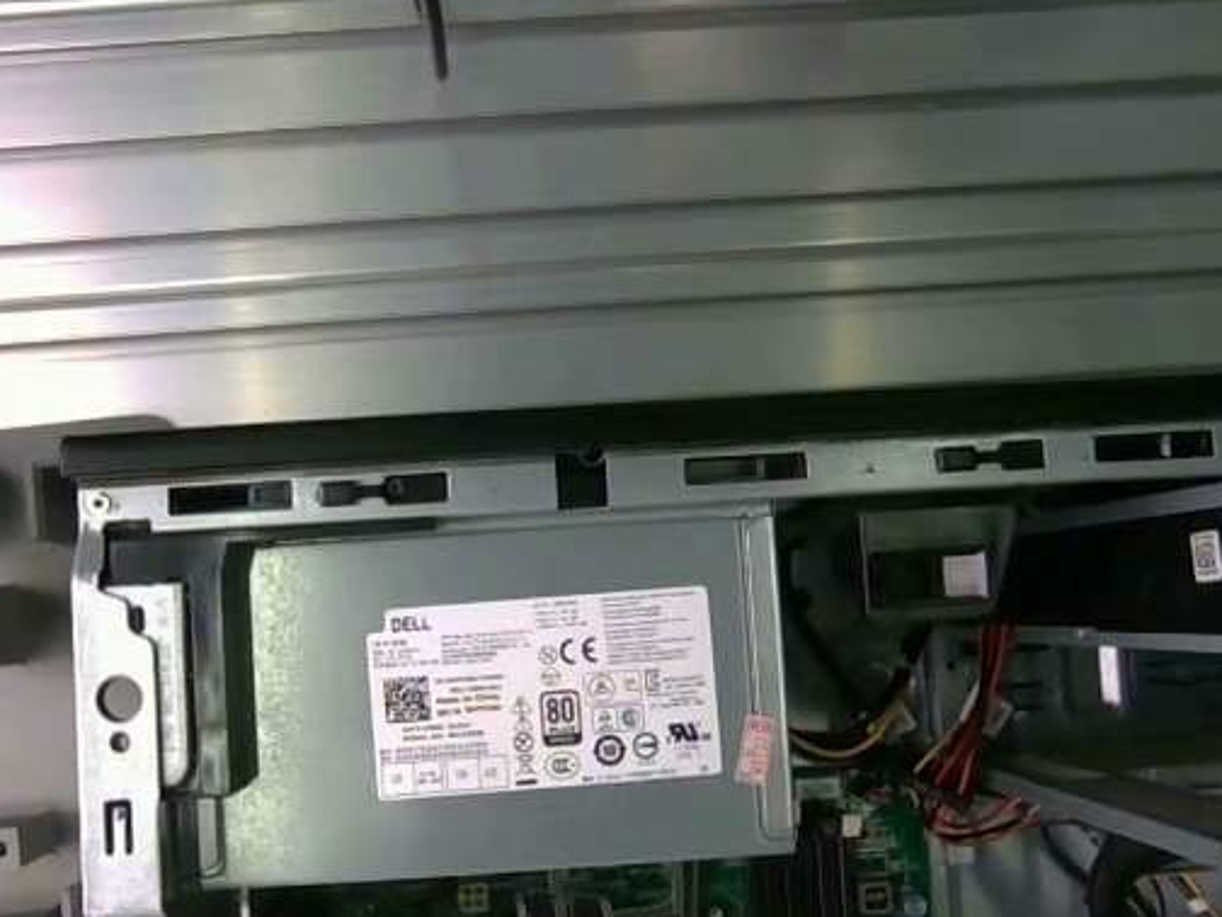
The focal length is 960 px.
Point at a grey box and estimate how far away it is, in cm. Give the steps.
Location: (311, 821)
Edge pixels: (232, 718), (781, 680)
Apparent size = √((781 - 232)² + (718 - 680)²) = 550 px
Real size ≈ 12.2 cm
Distance = focal length × real size / apparent size = 960 × 12.2 / 550 = 21.3 cm
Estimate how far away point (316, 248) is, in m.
0.380
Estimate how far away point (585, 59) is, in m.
0.384
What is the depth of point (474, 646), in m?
0.216
